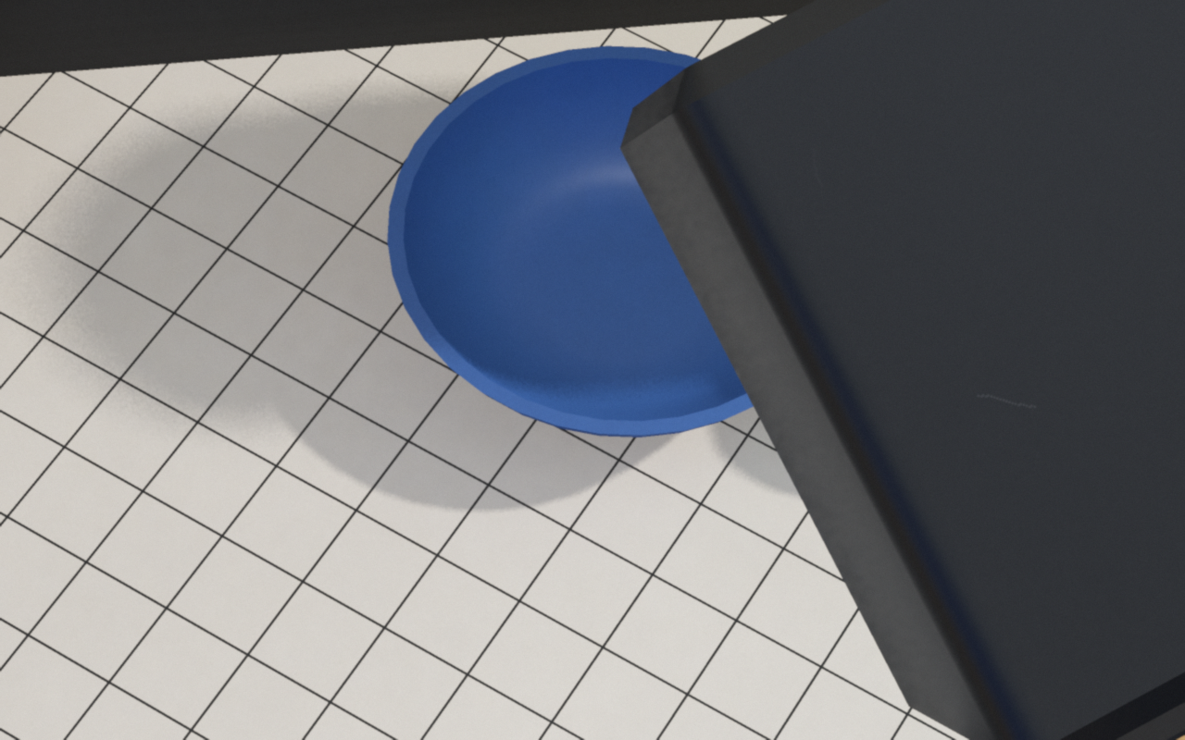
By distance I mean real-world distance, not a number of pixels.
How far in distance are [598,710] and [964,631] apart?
1.117 feet

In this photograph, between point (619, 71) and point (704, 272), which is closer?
point (704, 272)

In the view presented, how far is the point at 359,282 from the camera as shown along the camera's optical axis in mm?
628

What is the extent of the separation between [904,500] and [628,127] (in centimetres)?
5.3

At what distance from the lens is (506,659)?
1.922ft

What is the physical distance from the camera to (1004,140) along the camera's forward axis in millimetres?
244

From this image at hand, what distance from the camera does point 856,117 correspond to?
0.243 meters

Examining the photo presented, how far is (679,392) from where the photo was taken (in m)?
0.611

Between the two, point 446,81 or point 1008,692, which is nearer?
point 1008,692

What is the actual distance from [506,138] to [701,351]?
0.188 feet

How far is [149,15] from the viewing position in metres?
0.640

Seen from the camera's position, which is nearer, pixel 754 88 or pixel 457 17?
pixel 754 88

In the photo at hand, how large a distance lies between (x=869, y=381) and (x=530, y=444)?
0.369 meters

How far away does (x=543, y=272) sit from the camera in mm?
626

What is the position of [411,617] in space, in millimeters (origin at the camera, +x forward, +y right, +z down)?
(589, -33, 45)

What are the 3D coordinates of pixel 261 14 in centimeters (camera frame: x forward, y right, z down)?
(64.4, -6.5, -7.0)

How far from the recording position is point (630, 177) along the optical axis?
2.093 feet

